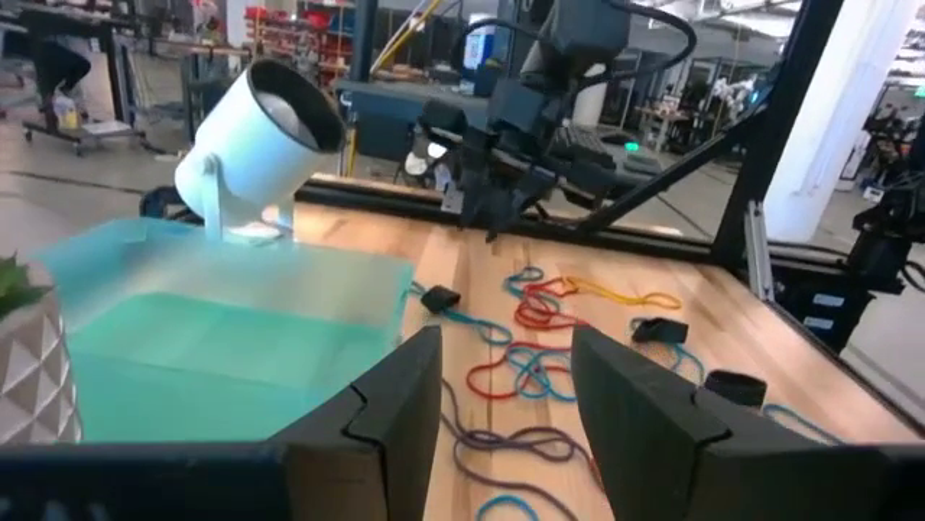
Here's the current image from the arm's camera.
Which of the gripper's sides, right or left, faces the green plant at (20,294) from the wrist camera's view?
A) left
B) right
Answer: A)
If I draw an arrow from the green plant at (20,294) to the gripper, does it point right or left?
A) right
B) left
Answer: A)
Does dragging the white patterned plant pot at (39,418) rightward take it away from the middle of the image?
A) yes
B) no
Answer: B)
